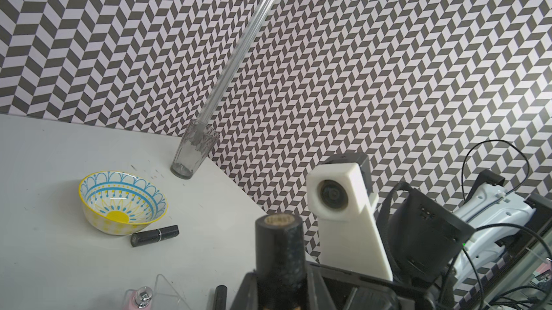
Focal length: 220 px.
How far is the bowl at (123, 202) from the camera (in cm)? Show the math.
Actual span: about 11.0 cm
Edges: (115, 171), (131, 233)
Apparent span = sqrt((131 - 115)^2 + (233 - 171)^2) = 64 px
Depth = focal length * actual span / apparent span = 220 * 11.0 / 64 = 37.8 cm
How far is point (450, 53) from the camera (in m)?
0.590
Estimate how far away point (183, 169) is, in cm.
58.2
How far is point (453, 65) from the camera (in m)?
0.589
